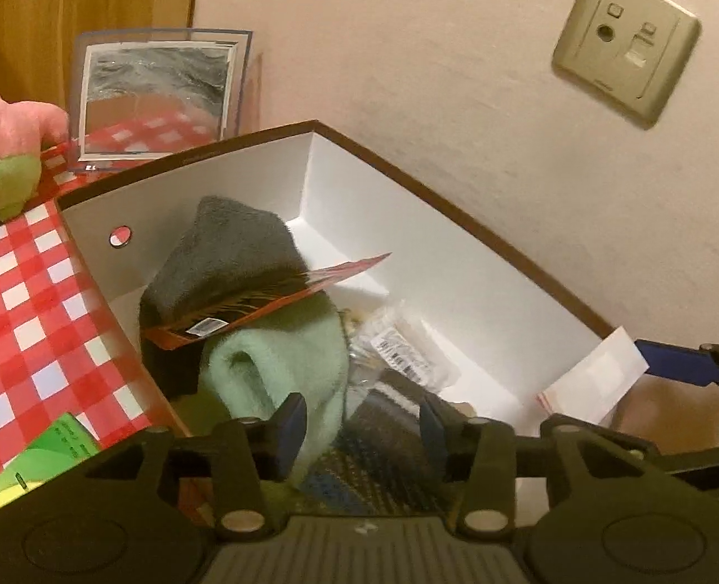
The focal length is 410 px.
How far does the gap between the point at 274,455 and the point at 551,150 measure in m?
0.28

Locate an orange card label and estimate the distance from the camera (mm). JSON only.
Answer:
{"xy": [264, 305], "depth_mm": 242}

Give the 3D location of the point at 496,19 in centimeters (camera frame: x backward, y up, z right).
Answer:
(-24.7, 20.3, 10.1)

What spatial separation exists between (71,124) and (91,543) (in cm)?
50.8

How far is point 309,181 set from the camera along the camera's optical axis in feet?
1.33

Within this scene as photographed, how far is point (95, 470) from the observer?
6.9cm

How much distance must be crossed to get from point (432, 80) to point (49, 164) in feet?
1.58

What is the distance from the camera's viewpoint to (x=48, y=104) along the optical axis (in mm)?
348

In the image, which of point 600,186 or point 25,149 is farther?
point 25,149

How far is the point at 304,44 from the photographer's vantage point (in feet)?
1.26

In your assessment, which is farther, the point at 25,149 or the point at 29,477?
the point at 25,149

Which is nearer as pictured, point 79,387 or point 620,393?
point 620,393

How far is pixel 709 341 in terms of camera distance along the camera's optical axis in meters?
0.22

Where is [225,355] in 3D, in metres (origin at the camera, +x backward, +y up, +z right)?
(-0.215, -0.034, -0.073)

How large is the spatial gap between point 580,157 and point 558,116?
0.109 feet

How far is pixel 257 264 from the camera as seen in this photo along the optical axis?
0.31 metres

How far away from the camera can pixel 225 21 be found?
1.477ft

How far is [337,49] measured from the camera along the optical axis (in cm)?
35.7
